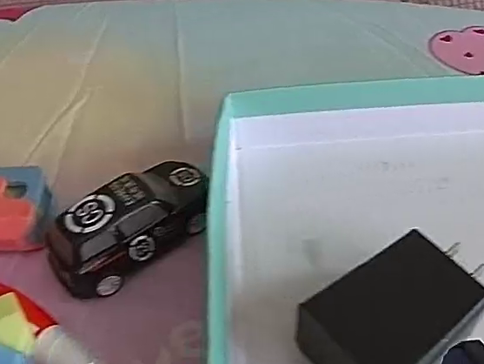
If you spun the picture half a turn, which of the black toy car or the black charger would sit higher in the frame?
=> the black charger
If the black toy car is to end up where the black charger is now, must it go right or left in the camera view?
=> right
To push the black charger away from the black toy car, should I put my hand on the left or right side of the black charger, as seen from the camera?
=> left
